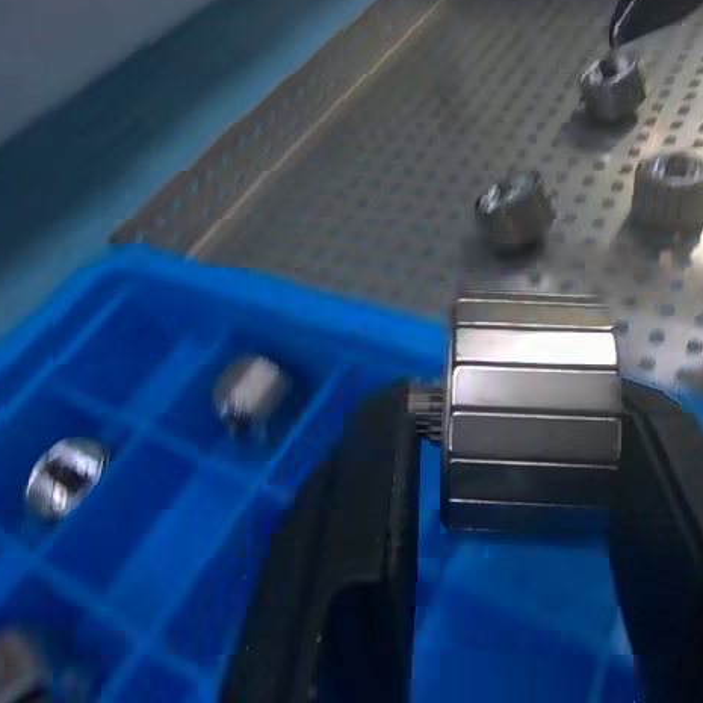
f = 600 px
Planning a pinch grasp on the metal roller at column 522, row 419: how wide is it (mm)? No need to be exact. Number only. 29
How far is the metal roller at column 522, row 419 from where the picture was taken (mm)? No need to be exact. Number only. 78
